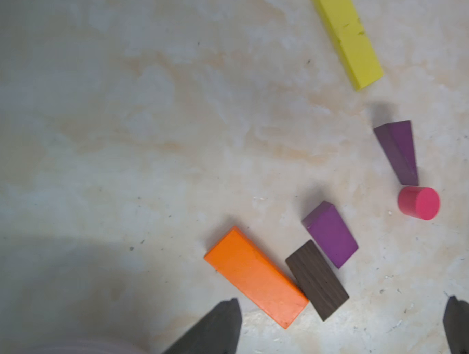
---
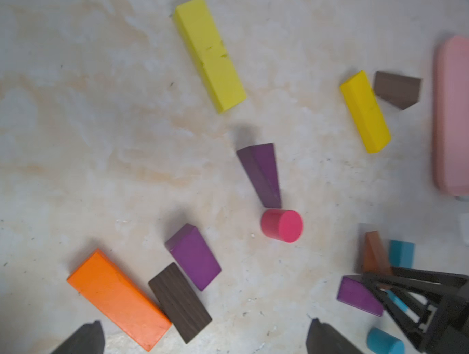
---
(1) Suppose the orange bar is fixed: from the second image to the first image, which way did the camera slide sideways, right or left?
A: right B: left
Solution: B
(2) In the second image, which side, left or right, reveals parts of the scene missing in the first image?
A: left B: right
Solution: B
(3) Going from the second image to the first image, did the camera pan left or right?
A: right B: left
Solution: B
